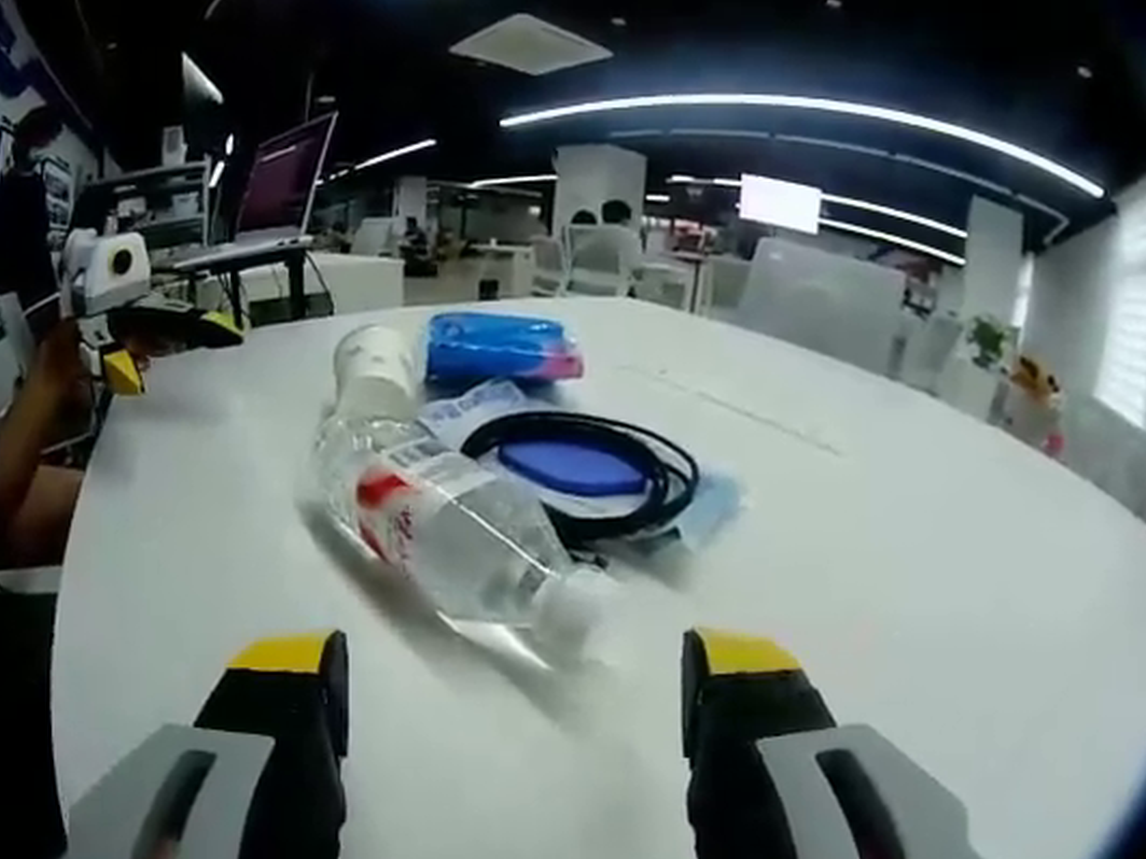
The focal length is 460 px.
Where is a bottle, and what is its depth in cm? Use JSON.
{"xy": [468, 532], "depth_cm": 16.3}
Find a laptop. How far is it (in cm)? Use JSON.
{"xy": [276, 205], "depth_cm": 72.0}
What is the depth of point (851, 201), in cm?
351.8
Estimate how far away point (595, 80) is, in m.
3.32
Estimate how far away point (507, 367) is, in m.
0.38
